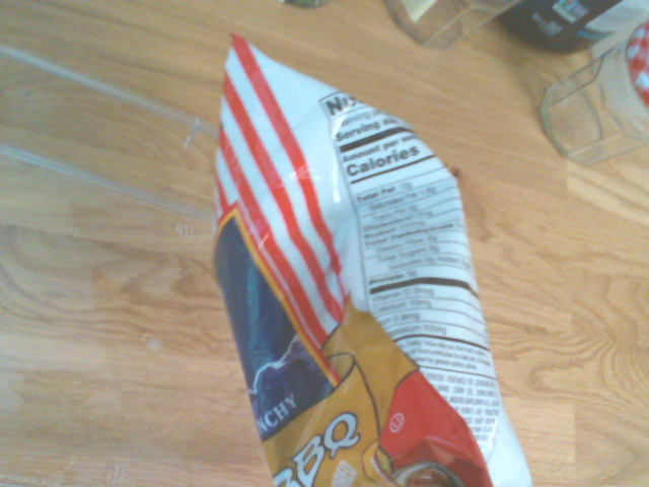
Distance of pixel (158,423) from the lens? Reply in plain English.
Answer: 30.5 cm from the camera.
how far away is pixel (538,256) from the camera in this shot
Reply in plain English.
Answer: I'd say 44.3 cm.
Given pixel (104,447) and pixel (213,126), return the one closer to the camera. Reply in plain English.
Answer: The closer one is pixel (104,447).
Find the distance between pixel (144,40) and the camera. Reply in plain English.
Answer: About 34.4 cm.
